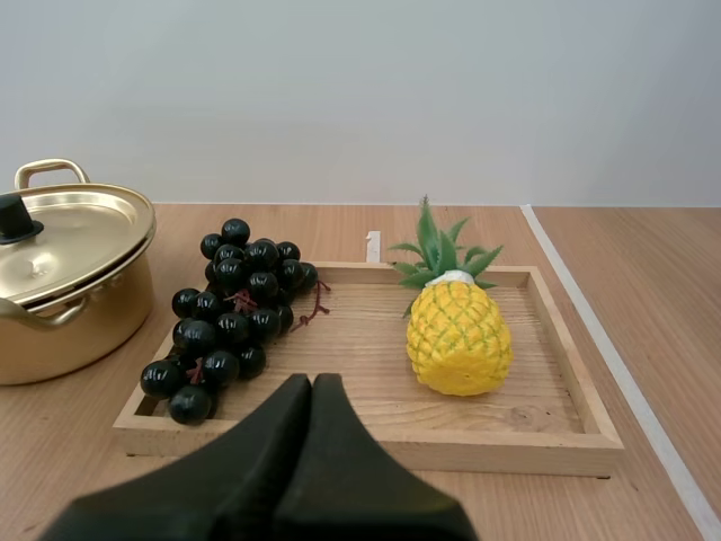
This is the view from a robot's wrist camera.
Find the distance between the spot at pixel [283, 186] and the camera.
18.7 in
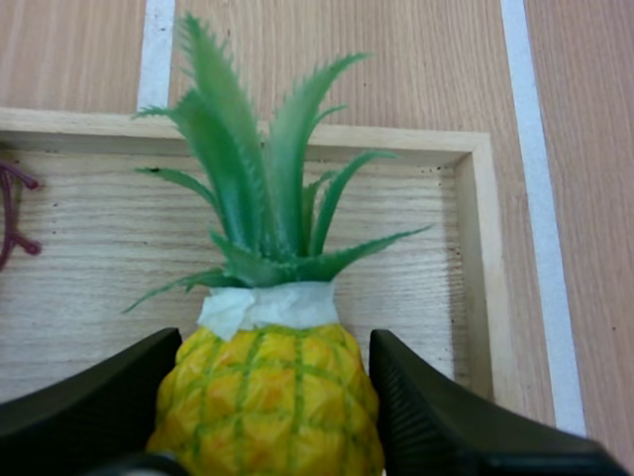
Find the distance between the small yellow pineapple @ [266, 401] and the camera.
2.9 in
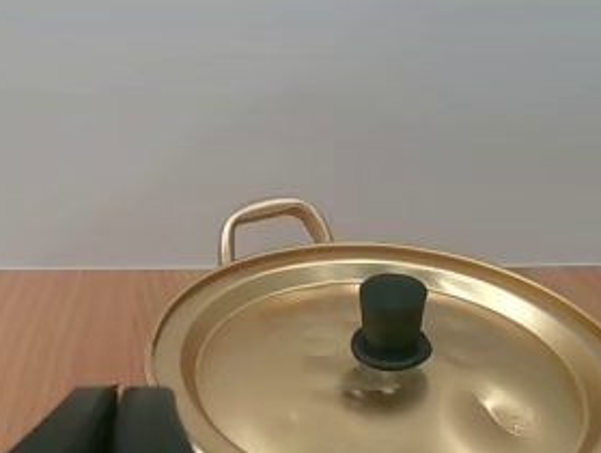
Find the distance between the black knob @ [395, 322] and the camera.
11.1 in
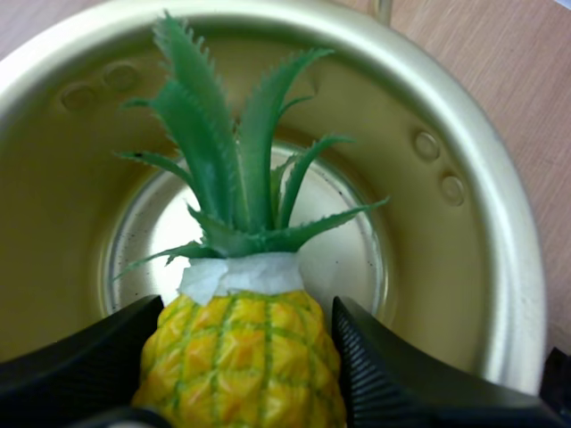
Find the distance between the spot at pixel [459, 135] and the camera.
3.5 in
